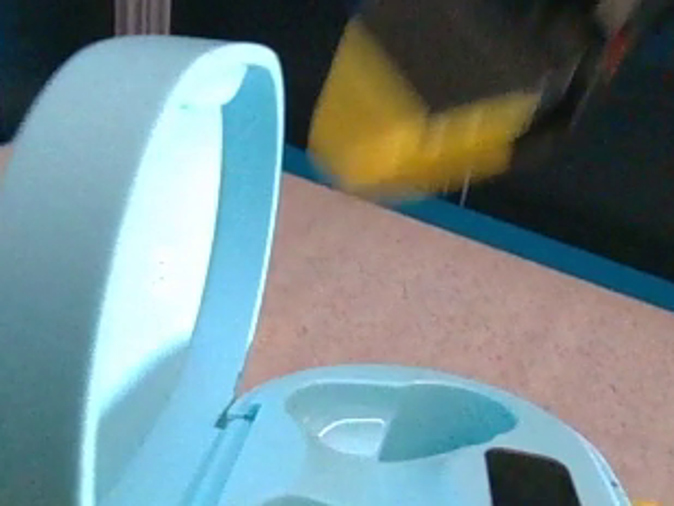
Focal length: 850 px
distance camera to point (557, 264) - 71.7 cm.
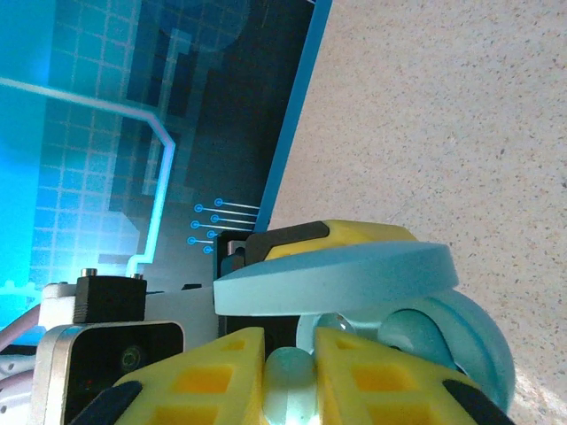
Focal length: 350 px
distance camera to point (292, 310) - 6.2 cm.
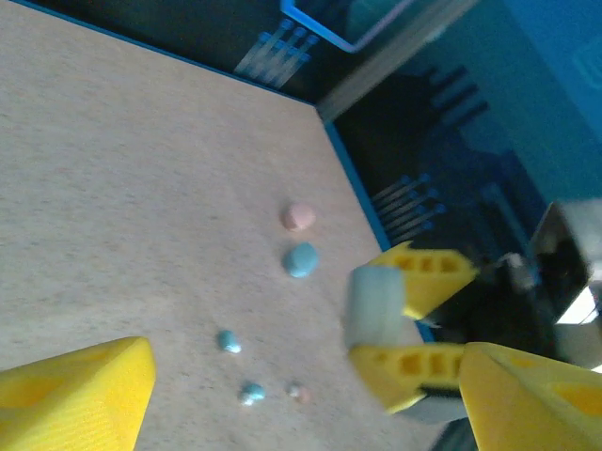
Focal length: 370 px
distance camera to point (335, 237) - 66.2 cm.
